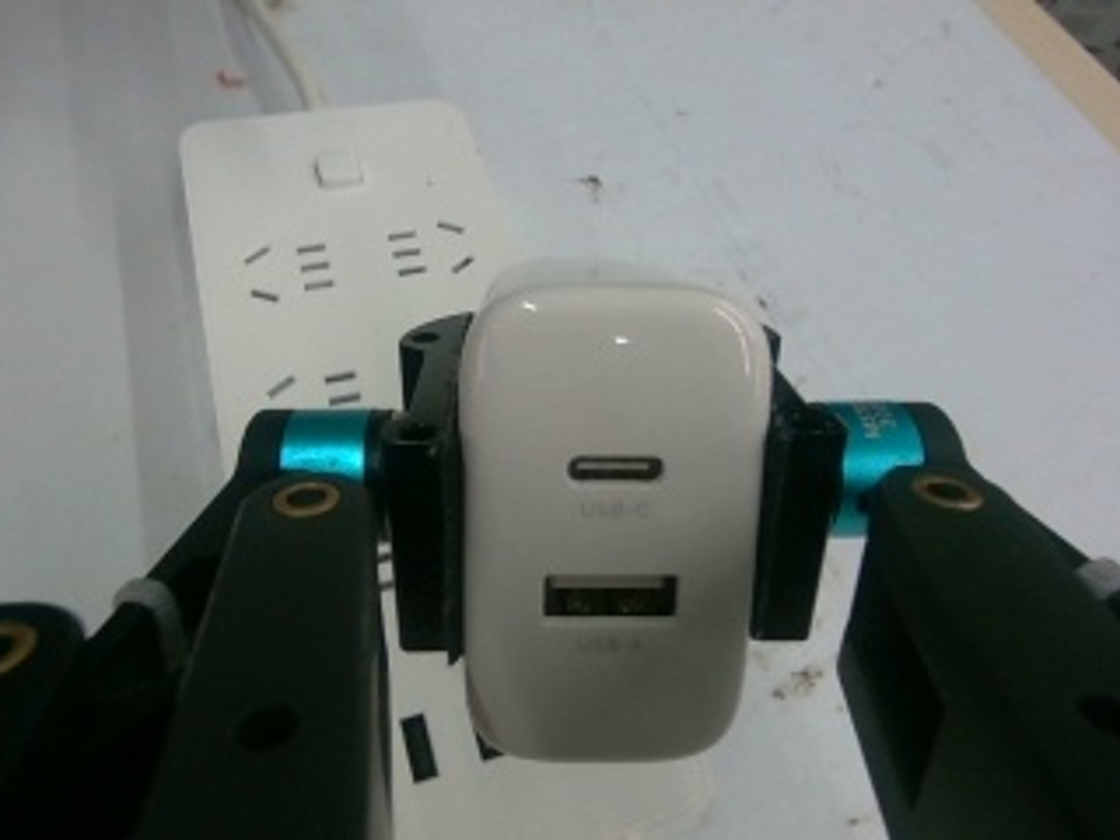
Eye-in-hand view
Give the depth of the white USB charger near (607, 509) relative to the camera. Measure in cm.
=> 8.7 cm
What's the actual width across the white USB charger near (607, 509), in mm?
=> 33 mm
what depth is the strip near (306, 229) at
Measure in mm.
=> 212 mm
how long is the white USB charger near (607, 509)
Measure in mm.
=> 58 mm
